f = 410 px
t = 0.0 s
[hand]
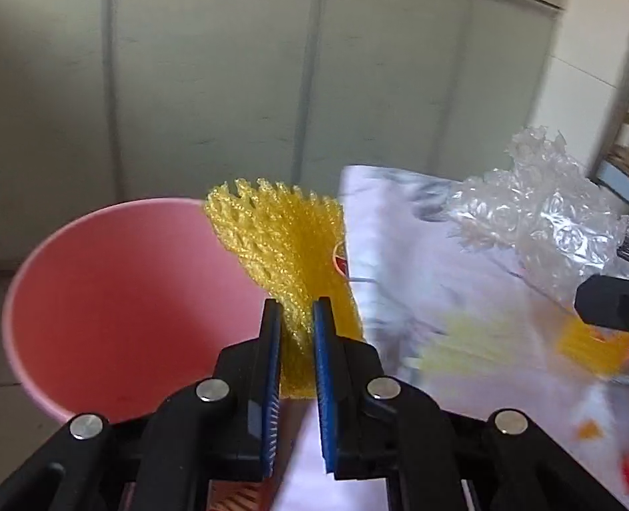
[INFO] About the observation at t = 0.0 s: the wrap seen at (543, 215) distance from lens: 14.4 cm
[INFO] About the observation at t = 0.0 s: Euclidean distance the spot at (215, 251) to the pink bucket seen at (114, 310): 11.7 cm
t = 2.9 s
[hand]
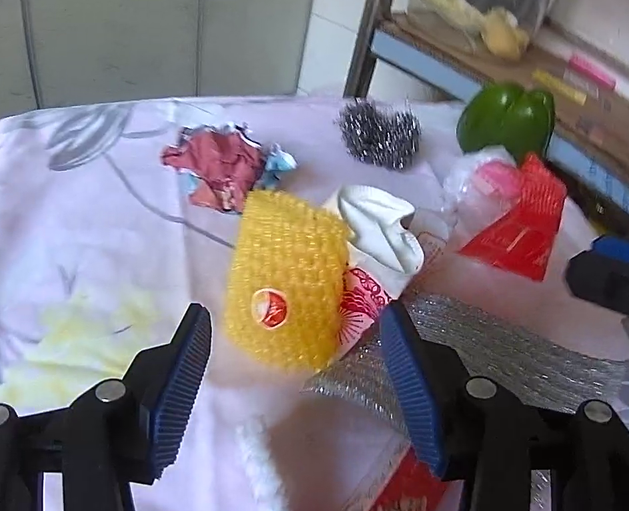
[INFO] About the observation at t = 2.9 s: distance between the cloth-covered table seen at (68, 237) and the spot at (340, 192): 17.2 cm
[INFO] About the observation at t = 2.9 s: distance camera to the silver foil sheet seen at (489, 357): 17.1 cm
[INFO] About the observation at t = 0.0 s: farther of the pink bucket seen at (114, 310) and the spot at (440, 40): The spot at (440, 40)
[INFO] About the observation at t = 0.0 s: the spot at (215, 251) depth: 36.2 cm
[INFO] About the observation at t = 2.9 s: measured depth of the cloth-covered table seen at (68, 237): 22.5 cm
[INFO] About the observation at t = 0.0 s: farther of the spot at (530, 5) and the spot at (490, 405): The spot at (530, 5)
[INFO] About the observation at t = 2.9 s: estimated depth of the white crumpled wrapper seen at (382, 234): 17.0 cm
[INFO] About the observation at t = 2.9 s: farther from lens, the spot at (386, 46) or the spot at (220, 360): The spot at (386, 46)
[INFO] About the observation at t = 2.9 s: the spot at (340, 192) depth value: 17.9 cm
